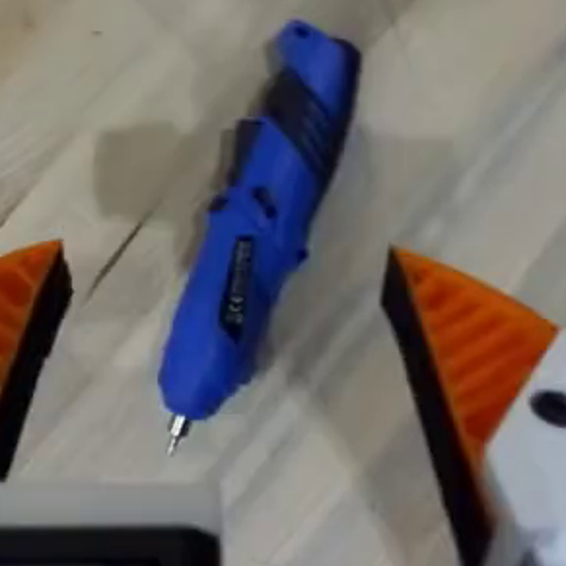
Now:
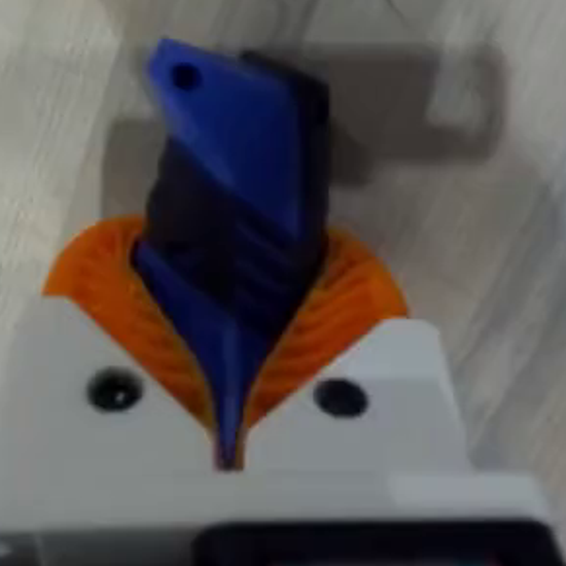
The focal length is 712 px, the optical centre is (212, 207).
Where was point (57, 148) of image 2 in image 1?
[222, 74]
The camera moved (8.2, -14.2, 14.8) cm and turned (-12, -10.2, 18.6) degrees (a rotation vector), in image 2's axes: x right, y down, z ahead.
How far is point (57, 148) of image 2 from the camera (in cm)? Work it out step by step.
Same point in image 1: (222, 74)
Lens distortion: small
Without the rotation = (222, 74) rotated by (12, 10.2, -18.6) degrees = (281, -107)
Shift in y = -107 − 148 = -255 px
Pixels from centre = -107 − 207 = -314 px
Depth = (focal length × move down − pixels from centre × move ahead) / shift = (712 × (-14.2) − (-314) × 14.8) / (-255) = (-10110.4 − (-4647.2)) / (-255) = -5463.2 / (-255) = 21.4 cm
